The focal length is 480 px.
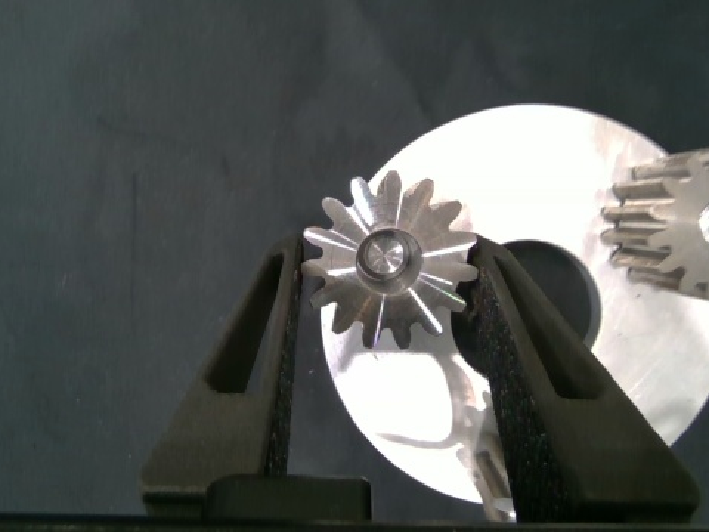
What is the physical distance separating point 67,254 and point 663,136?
21.4 centimetres

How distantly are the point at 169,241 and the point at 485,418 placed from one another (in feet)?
0.417

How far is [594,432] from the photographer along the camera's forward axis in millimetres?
72

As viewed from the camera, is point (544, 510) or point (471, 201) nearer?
point (544, 510)

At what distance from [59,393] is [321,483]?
156 mm

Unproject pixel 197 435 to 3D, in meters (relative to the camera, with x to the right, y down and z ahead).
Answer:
(-0.023, 0.025, 0.070)

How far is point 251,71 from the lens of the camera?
0.539 ft

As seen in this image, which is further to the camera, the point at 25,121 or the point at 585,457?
the point at 25,121

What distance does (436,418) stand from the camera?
0.546 ft

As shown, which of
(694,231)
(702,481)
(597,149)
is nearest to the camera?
(694,231)

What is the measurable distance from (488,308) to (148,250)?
122mm

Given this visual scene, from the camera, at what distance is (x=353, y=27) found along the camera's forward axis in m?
0.163

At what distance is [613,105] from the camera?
0.165 m

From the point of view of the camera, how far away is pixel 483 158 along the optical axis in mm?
157

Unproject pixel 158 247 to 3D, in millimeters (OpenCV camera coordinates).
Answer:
(-70, -7, 169)

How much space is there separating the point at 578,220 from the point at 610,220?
1.0cm

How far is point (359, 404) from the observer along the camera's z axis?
16.6 cm

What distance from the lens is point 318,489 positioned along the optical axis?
0.062m

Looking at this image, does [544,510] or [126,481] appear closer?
[544,510]

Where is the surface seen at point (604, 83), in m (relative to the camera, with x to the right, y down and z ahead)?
(0.085, -0.062, 0.164)

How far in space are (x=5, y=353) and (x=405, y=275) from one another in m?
0.157

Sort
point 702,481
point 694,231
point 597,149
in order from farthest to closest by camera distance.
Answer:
point 702,481, point 597,149, point 694,231

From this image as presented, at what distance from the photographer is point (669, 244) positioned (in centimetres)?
13.4
